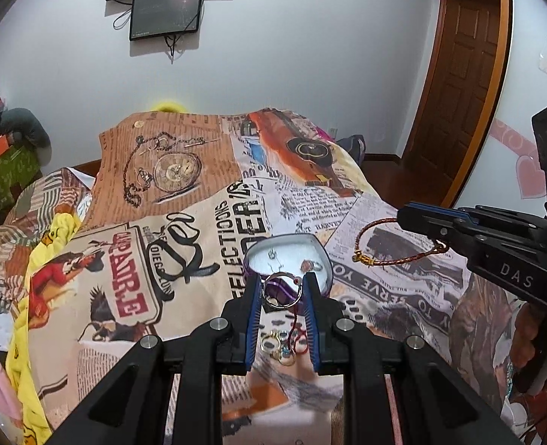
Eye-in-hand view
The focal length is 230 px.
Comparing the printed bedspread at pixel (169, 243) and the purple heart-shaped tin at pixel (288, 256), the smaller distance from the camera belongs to the purple heart-shaped tin.
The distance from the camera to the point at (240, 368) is 6.5 centimetres.
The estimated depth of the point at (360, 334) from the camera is 7.0 centimetres.
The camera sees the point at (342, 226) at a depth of 35.4 centimetres.
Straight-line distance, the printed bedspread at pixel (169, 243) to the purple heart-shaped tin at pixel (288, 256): 17.3 centimetres.
